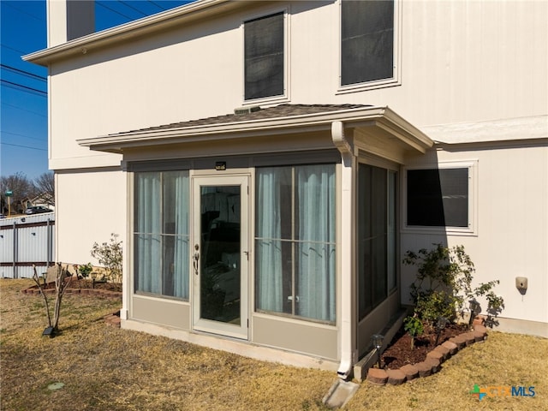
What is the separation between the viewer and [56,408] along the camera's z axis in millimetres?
3283

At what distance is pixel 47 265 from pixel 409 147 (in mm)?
9192

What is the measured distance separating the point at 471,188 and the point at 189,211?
3.88 meters

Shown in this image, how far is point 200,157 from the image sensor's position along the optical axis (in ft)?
15.3

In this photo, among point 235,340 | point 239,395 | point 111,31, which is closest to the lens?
point 239,395

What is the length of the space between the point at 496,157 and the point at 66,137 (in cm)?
907

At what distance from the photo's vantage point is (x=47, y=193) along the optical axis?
4191 centimetres

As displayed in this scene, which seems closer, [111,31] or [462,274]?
[462,274]

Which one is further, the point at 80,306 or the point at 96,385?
the point at 80,306

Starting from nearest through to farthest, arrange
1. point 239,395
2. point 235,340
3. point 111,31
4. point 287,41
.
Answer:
point 239,395
point 235,340
point 287,41
point 111,31

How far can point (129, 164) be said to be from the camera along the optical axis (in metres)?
5.27

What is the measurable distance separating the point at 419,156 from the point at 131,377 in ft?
15.5

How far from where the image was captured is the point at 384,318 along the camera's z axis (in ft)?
15.8

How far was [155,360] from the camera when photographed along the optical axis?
4.22 metres

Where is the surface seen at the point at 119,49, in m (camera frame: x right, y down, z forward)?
(-3.46, -3.50, 8.30)

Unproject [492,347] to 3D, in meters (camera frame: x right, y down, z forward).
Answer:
(2.64, 1.71, 4.46)

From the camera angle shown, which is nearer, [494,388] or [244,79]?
[494,388]

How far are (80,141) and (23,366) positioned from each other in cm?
289

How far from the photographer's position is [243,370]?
3943 millimetres

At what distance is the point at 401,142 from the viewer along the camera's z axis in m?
4.67

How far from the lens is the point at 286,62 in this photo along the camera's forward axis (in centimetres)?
643

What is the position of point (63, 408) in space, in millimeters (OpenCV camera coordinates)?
(-1855, 1794, 3268)

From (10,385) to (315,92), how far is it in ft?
18.4
